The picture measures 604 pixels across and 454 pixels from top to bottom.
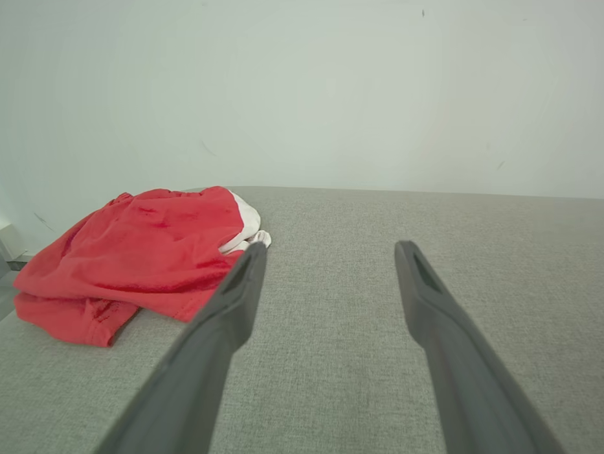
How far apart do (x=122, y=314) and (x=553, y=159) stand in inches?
28.28

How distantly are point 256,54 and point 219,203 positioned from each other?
1.098 ft

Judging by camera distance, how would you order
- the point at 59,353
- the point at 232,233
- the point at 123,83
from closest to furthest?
the point at 59,353
the point at 232,233
the point at 123,83

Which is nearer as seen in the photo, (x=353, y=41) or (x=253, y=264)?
(x=253, y=264)

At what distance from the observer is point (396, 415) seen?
179mm

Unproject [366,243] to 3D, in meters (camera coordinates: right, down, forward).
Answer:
(0.068, 0.017, 0.324)

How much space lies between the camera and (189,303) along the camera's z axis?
0.248 meters

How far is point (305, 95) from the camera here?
586 mm

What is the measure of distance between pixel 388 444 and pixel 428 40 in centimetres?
57.9

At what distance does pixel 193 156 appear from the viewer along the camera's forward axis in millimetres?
673

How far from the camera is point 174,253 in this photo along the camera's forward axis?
1.002ft

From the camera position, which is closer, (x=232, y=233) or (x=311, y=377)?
(x=311, y=377)

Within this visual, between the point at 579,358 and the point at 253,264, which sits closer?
the point at 253,264

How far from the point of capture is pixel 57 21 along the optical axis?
59.9 centimetres

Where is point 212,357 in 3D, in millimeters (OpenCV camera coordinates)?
(-20, 30, 71)

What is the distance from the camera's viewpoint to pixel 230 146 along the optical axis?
0.652 meters

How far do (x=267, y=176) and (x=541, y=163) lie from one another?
0.539 m

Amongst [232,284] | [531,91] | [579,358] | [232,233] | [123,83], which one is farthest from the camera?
[123,83]

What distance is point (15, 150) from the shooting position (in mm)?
731

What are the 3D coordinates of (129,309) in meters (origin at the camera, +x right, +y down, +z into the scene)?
(-0.138, 0.066, 0.257)

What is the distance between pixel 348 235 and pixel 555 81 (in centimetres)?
49.1

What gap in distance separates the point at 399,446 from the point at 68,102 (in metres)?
0.812

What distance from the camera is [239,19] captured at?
1.809 ft
